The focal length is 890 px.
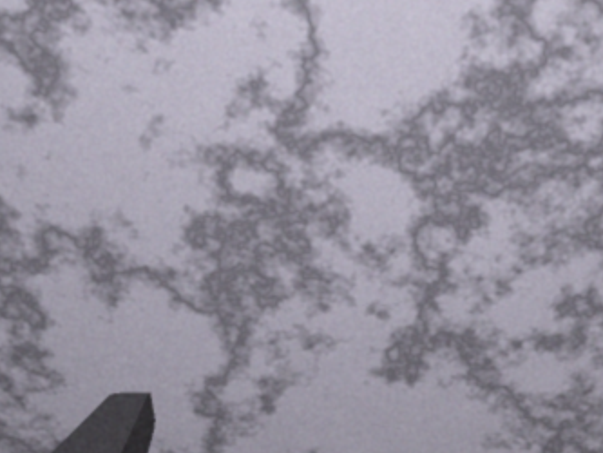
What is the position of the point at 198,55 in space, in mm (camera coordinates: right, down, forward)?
(-34, -58, 307)

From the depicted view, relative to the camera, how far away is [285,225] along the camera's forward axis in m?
0.336

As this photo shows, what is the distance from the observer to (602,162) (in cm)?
31.3

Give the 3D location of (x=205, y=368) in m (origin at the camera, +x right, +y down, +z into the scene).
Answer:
(-0.039, 0.058, 0.372)

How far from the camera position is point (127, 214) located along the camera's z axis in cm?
33.9

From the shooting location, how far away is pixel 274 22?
0.299m

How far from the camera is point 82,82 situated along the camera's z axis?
12.42 inches

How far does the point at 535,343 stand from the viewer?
35.3cm

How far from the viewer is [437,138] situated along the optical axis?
0.314 meters

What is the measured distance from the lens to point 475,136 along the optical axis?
31.2cm

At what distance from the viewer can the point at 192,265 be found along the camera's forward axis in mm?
348

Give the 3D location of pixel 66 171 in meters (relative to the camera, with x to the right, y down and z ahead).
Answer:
(-0.084, -0.020, 0.333)
